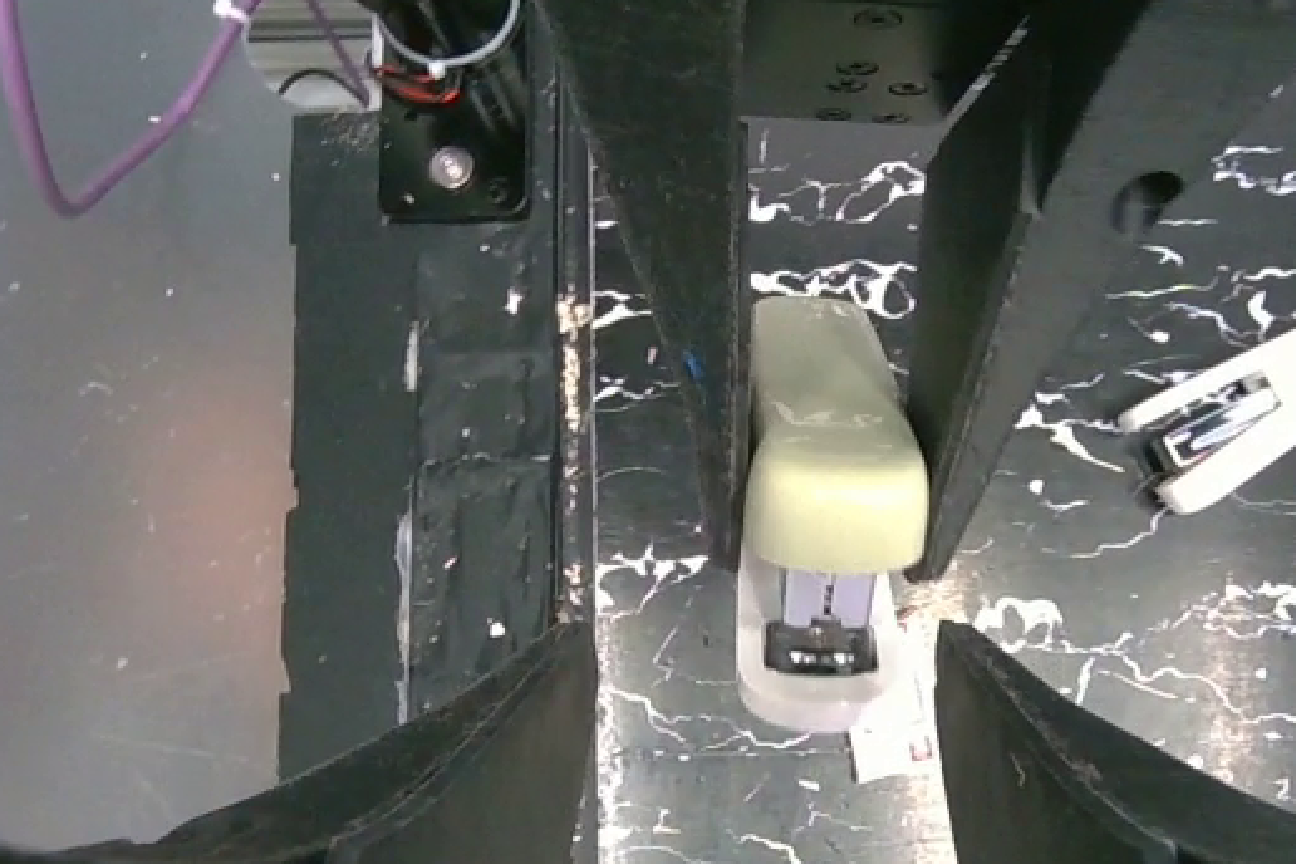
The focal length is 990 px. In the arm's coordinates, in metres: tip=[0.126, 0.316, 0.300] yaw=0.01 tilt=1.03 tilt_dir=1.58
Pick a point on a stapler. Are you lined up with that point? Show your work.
Stapler: at (835, 498)
Going straight down, the gripper lands at: (763, 650)
Gap right in the image ≈ 0.010 m
Gap up in the image ≈ 0.021 m
Image right, in the arm's axes = (cos(yaw), sin(yaw)) = (cos(0.01), sin(0.01)) = (1.000, 0.010)
Image up, in the arm's axes = (-sin(yaw), cos(yaw)) = (-0.010, 1.000)
Move = gap right * image right + gap up * image up = 0.010 * (1.000, 0.010) + 0.021 * (-0.010, 1.000) = (0.010, 0.021) m
New position = tip + move = (0.126, 0.316) + (0.010, 0.021) = (0.136, 0.337) m
Distance to move = sqrt(0.010^2 + 0.021^2) = 0.023 m
Lined up (within 0.02 m)? 0.023 >= 0.02, so no
